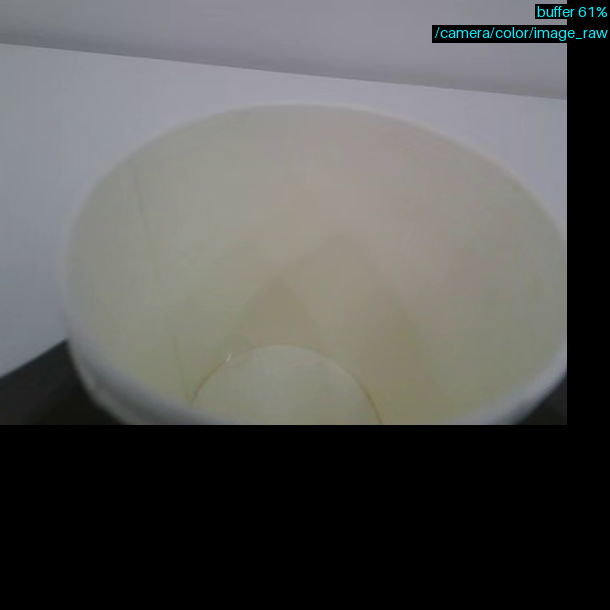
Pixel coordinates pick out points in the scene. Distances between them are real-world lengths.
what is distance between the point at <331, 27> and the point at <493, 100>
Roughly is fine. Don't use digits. One hundred twenty-three millimetres.
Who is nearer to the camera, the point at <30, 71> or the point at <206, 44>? The point at <30, 71>.
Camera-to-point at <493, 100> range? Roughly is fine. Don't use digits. Three hundred five millimetres.
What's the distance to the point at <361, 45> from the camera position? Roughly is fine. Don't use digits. Three hundred eight millimetres.
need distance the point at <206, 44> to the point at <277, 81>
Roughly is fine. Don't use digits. Sixty-three millimetres.
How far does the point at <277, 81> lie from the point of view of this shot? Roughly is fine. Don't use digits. Two hundred ninety-eight millimetres.
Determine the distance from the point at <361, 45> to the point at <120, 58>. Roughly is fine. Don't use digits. One hundred sixty-eight millimetres.
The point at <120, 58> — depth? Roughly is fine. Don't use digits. Three hundred two millimetres.
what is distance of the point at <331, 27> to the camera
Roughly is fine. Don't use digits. Three hundred millimetres.
